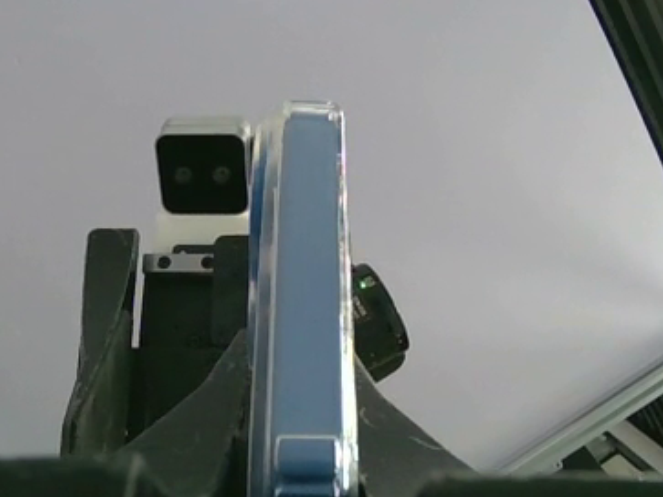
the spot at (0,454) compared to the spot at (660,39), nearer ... the spot at (0,454)
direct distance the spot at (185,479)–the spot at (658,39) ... 3019 mm
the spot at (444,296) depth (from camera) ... 914 mm
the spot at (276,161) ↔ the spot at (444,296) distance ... 835 mm
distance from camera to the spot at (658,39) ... 2702 mm
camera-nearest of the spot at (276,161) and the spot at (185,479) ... the spot at (185,479)
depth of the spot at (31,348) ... 839 mm
